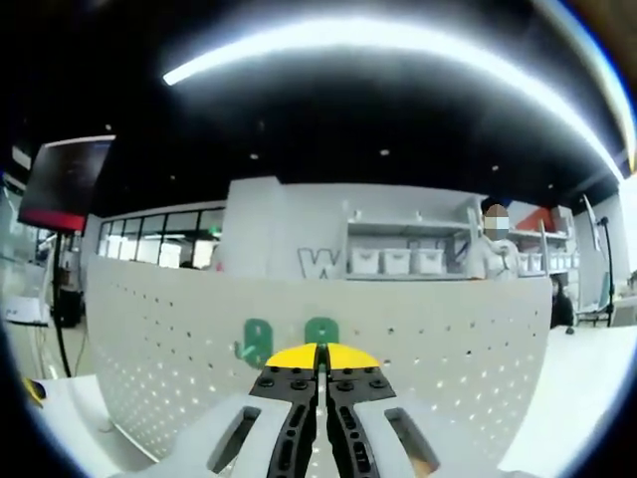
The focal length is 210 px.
Please compute the straight-line distance between the pegboard located at (448, 339) and point (368, 313). Answer in metres. Reply in plain English.

The distance is about 0.07 m.

Guess how far the pale back wall located at (279, 229) is from the lens. Answer in metres. Reply in plain English.

Depth: 2.80 m.

Report the depth value at point (195, 134). Answer in metres. Reply in plain English.

Roughly 2.09 m.

depth of point (276, 104)
Answer in metres. Reply in plain English.

The camera is 1.81 m from point (276, 104).

Please report the distance between the lens and the pegboard located at (448, 339). Answer in metres. Reply in plain English.

That's 0.14 m.

checking depth order, point (216, 105) or point (324, 309) nearer the camera? Reply in plain English.

Point (324, 309).

